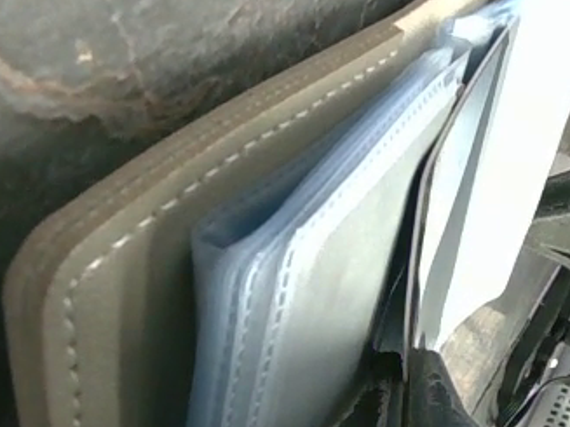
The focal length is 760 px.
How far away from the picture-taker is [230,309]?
0.239ft

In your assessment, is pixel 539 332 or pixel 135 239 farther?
pixel 539 332

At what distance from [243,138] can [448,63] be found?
45mm

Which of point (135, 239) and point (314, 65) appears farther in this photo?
point (314, 65)

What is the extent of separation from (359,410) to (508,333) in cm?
27.7

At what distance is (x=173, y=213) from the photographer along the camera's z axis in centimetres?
7.0

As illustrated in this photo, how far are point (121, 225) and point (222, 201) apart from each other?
1.3cm

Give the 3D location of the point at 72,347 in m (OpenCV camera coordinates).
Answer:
(-0.017, 0.011, 0.064)

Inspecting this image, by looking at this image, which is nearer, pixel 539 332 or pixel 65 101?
pixel 65 101

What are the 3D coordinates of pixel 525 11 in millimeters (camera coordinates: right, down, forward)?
(41, -34, 125)

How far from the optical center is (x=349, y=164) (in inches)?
3.33

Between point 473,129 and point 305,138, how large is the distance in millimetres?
55

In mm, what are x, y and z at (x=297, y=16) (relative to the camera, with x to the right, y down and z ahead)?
(2, -21, 85)

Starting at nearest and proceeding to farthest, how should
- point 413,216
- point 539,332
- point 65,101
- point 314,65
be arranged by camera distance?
point 65,101 → point 314,65 → point 413,216 → point 539,332

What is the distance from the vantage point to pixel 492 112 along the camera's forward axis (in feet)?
0.434

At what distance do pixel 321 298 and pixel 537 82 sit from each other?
8.1cm

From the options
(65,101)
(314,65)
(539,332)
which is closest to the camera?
(65,101)

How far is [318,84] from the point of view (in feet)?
0.281

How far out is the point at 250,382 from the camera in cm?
7.8

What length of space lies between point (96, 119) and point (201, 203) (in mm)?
12

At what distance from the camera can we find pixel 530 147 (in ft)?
0.521

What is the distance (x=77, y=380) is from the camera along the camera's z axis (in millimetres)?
66

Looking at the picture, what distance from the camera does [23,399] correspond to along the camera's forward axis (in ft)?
0.216
